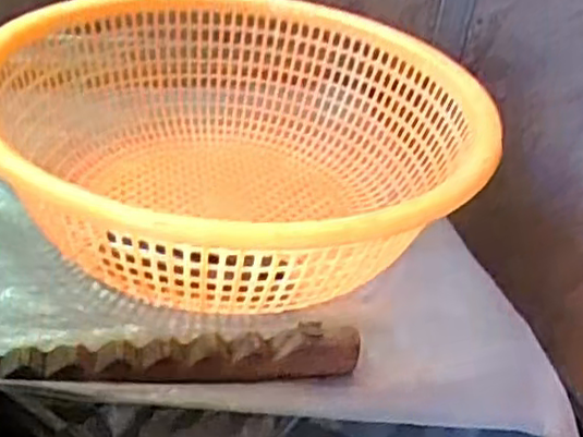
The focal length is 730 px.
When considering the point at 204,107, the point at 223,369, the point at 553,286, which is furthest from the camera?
the point at 553,286

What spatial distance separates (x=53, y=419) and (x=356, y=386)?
0.654 feet

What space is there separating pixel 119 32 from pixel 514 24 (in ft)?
1.910

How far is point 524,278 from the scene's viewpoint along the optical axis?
1264 mm

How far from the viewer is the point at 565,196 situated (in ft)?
3.814

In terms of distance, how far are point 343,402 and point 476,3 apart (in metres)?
0.706

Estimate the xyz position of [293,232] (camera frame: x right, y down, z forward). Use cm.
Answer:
(0.1, 0.8, 42.6)

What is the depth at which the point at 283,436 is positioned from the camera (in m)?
0.468

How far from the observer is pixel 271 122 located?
2.517 feet

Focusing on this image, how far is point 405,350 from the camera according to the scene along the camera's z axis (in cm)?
52.6

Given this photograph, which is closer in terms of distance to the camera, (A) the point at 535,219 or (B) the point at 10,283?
(B) the point at 10,283

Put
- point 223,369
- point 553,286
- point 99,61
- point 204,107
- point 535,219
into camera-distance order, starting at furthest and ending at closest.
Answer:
1. point 553,286
2. point 535,219
3. point 204,107
4. point 99,61
5. point 223,369

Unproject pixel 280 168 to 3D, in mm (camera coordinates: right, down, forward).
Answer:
(-12, -49, 722)

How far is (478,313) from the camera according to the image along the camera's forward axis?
56.0 cm

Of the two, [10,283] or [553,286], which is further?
[553,286]

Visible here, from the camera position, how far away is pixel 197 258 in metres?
0.453

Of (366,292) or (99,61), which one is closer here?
(366,292)

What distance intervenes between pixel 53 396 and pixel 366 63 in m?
0.446

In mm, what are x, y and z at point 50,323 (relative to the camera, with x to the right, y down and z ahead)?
(-170, 74, 500)

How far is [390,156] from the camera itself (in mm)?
693

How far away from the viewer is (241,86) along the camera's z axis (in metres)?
0.774

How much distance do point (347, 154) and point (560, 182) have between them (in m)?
0.555

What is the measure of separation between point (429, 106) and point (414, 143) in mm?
36
